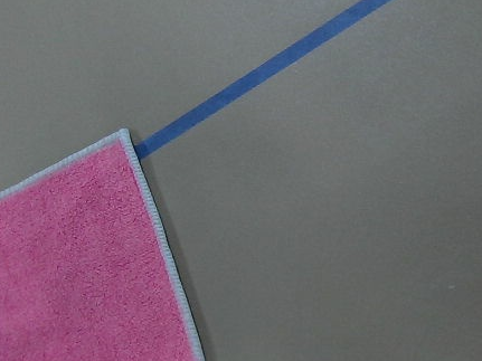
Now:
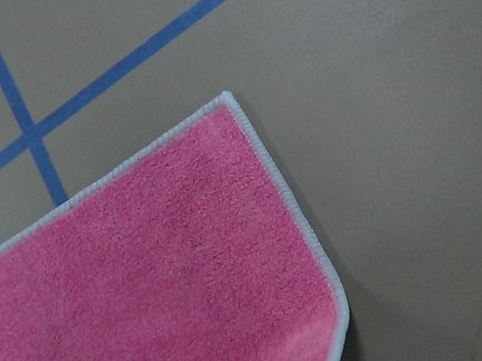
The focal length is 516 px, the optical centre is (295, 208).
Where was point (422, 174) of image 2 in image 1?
[341, 316]
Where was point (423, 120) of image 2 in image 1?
[344, 267]
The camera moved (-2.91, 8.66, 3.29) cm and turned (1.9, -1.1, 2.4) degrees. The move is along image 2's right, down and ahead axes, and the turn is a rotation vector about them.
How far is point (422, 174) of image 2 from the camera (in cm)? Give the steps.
Match in image 1: (341, 316)
Lens distortion: small
Without the rotation = (341, 316) rotated by (-1.9, 1.1, -2.4) degrees = (356, 332)
Shift in y = 332 − 174 = 158 px
Pixels from centre = 332 − 208 = 124 px
Depth = (focal length × move down − pixels from centre × move ahead) ÷ shift = (516 × 8.66 − 124 × 3.29) ÷ 158 = (4468.56 − 407.96) ÷ 158 = 4060.6 ÷ 158 = 25.7 cm
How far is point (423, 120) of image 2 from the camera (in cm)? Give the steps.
Match in image 1: (344, 267)
Lens distortion: small
Without the rotation = (344, 267) rotated by (-1.9, 1.1, -2.4) degrees = (357, 282)
Shift in y = 282 − 120 = 162 px
Pixels from centre = 282 − 208 = 74 px
Depth = (focal length × move down − pixels from centre × move ahead) ÷ shift = (516 × 8.66 − 74 × 3.29) ÷ 162 = (4468.56 − 243.46) ÷ 162 = 4225.1 ÷ 162 = 26.1 cm
